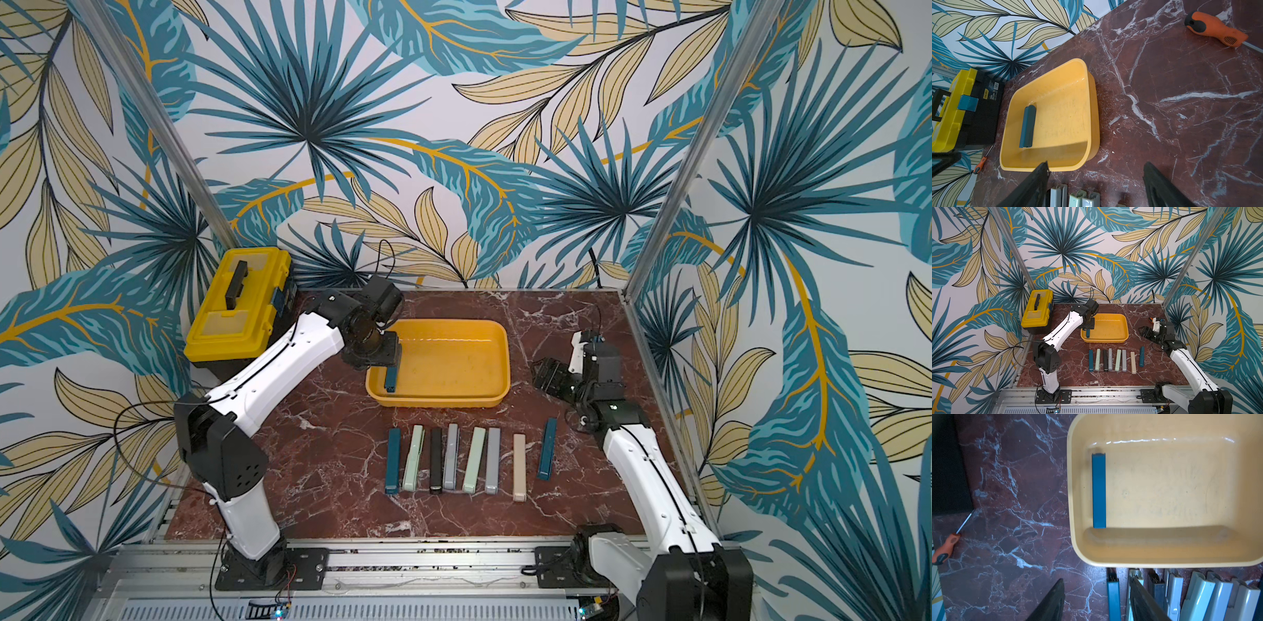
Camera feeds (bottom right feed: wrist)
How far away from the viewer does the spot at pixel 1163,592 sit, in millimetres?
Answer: 247mm
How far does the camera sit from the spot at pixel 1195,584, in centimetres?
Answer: 25.6cm
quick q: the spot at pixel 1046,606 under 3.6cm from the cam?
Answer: no
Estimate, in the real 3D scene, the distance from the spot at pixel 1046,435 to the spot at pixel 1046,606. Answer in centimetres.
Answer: 30.0cm
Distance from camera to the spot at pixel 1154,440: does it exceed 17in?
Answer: no
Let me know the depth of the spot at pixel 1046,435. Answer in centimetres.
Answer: 25.6cm
